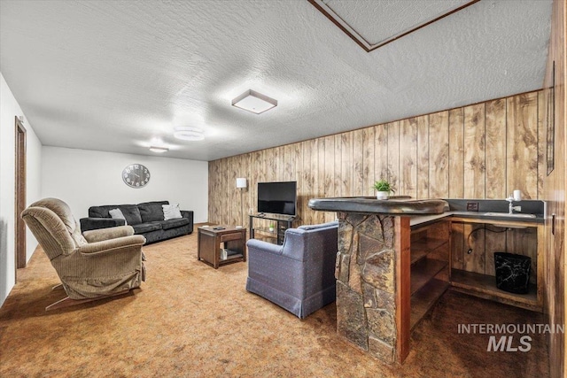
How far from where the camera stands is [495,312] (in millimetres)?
2318

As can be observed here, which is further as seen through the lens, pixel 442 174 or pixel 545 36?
pixel 442 174

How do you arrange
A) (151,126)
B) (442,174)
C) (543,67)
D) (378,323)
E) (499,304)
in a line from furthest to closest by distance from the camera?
(151,126) > (442,174) > (499,304) > (543,67) > (378,323)

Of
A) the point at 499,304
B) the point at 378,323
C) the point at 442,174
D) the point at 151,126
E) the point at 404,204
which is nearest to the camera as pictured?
the point at 404,204

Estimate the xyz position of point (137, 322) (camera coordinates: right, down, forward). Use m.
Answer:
(-1.30, 1.20, 2.12)

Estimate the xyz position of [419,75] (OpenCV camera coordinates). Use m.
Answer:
(1.26, -1.05, 2.19)

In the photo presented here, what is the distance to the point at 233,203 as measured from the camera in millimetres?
7023

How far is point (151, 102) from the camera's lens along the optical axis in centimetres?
282

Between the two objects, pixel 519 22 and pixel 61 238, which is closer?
pixel 519 22

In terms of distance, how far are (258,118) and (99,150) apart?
16.3 ft

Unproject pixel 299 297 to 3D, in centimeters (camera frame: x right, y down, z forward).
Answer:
(15, 100, 220)

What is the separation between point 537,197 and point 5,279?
574 centimetres

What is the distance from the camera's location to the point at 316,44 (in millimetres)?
1732

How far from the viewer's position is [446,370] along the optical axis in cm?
157

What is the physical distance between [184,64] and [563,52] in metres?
2.27

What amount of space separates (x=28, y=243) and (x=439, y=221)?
6224 millimetres

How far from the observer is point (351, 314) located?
1.82 m

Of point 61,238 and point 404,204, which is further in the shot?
point 61,238

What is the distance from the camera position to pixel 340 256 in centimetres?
188

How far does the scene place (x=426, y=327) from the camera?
2.05 m

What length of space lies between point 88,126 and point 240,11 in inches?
150

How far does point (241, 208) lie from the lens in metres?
6.71

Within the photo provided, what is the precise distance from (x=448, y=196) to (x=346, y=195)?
5.05 ft
